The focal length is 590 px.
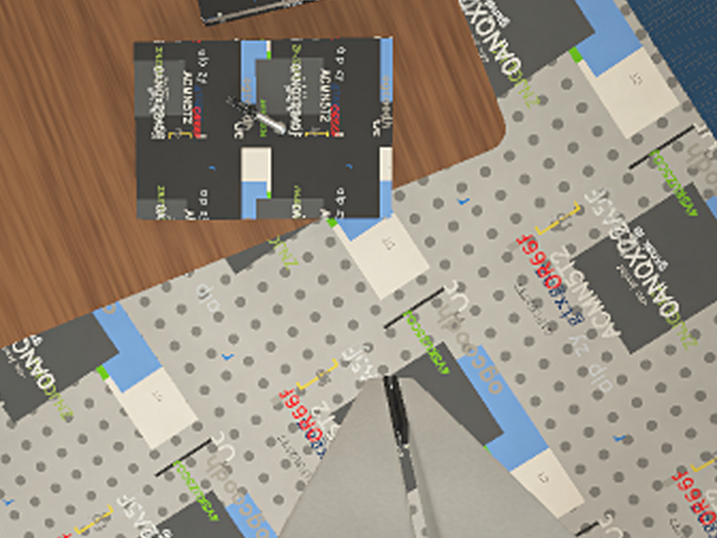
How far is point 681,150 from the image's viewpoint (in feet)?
1.369

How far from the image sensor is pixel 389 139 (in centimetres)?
39.4

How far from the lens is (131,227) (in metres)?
0.401

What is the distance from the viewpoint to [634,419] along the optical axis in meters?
0.424

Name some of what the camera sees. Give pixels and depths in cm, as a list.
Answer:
- bolt (259, 116): 38.2 cm
- book (244, 154): 39.0 cm

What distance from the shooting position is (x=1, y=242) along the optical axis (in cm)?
39.6
